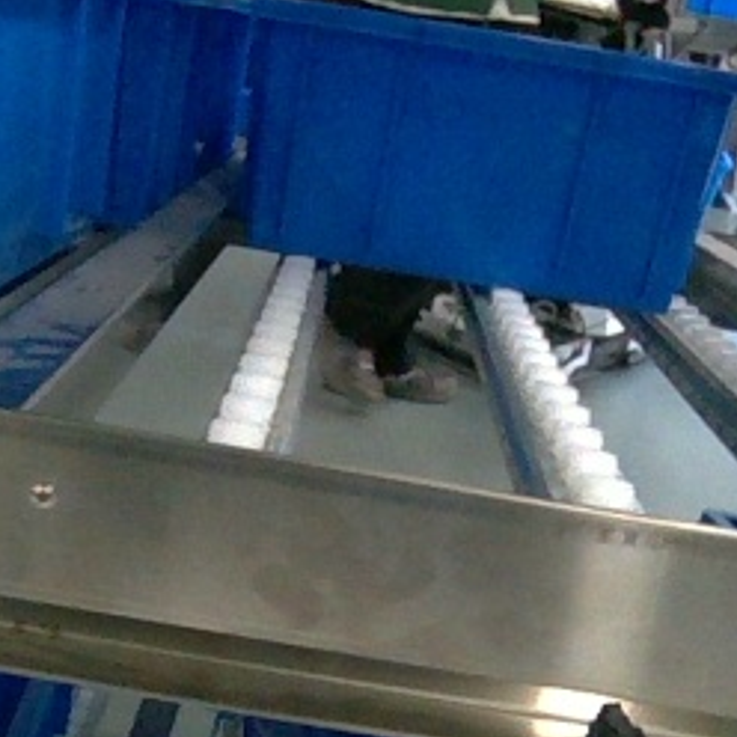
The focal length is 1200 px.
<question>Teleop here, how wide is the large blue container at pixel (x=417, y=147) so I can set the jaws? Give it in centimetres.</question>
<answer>17.1 centimetres</answer>
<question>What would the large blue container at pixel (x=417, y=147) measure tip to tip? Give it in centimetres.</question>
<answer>32.6 centimetres</answer>
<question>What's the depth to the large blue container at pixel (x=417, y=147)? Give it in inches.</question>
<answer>33.1 inches</answer>
